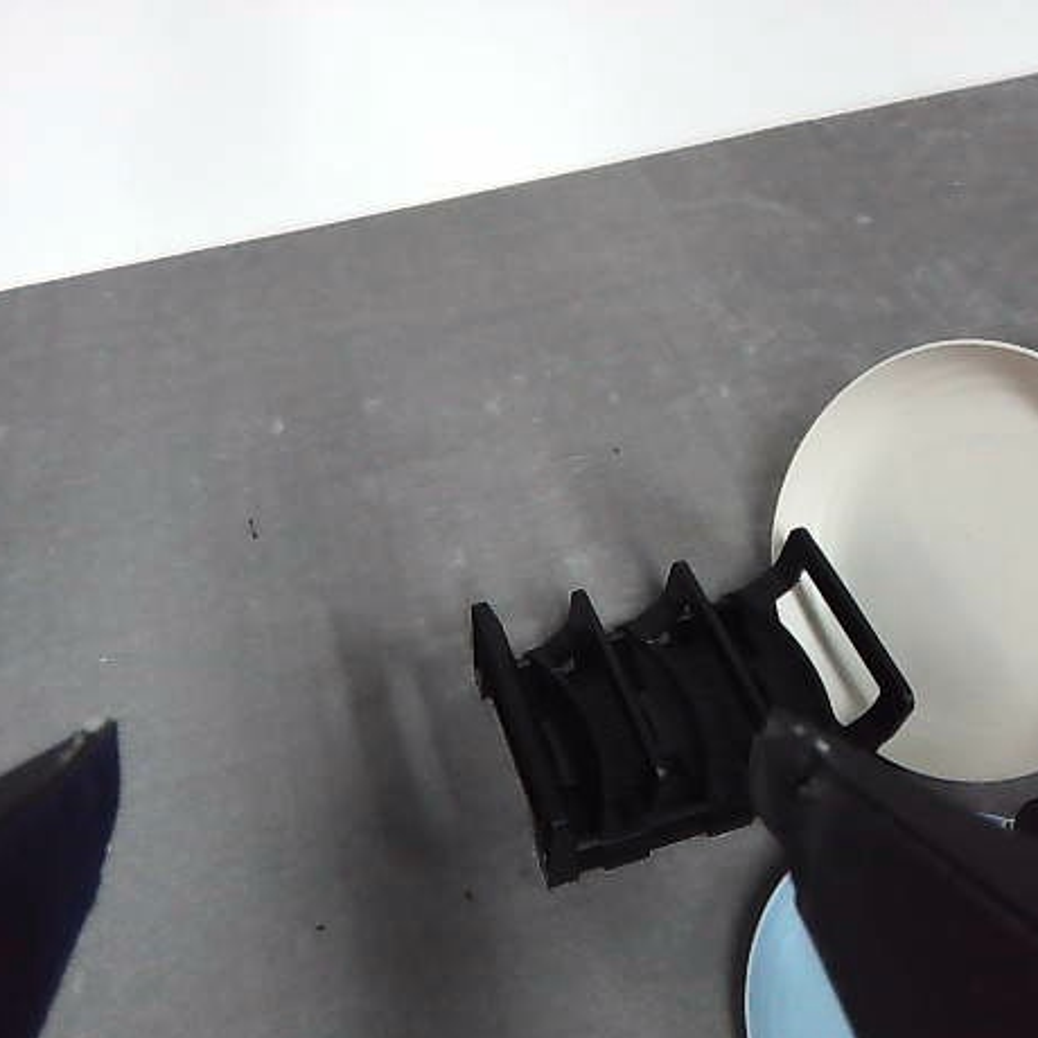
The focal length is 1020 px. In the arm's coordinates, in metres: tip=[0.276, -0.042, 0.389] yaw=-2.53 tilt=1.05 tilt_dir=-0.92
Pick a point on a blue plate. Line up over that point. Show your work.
Blue plate: pixel (786, 1003)
Going straight down, the gripper lands: below the image
Gap right in the image: about 0.126 m
Gap up in the image: about 0.070 m
Image right, in the arm's axes = (cos(yaw), sin(yaw)) = (cos(-2.53), sin(-2.53)) = (-0.819, -0.574)
Image up, in the arm's axes = (-sin(yaw), cos(yaw)) = (0.574, -0.819)
Move = gap right * image right + gap up * image up = 0.126 * (-0.819, -0.574) + 0.070 * (0.574, -0.819) = (-0.063, -0.130) m
New position = tip + move = (0.276, -0.042) + (-0.063, -0.130) = (0.213, -0.172) m
Length of the move = sqrt((-0.063)^2 + (-0.130)^2) = 0.144 m
Already lined up (within 0.02 m)? 0.144 >= 0.02, so no
